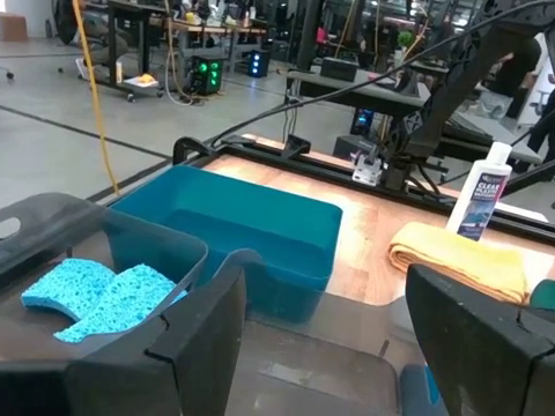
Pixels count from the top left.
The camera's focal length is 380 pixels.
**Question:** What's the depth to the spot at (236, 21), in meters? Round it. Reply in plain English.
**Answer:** The depth is 4.9 metres.

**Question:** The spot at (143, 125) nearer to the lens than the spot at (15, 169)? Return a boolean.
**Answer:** false

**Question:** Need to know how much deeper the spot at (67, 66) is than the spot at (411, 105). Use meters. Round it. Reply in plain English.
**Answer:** Roughly 3.7 metres farther from the camera.

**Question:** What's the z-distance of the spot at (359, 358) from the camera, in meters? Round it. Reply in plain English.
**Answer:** Depth: 0.4 metres.

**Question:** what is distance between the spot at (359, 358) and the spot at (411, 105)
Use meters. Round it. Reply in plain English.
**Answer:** The distance is about 0.8 metres.

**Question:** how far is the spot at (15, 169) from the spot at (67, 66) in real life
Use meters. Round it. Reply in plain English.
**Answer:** It comes to 3.1 metres.

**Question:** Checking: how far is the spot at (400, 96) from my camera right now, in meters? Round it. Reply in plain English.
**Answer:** 1.1 metres, roughly.

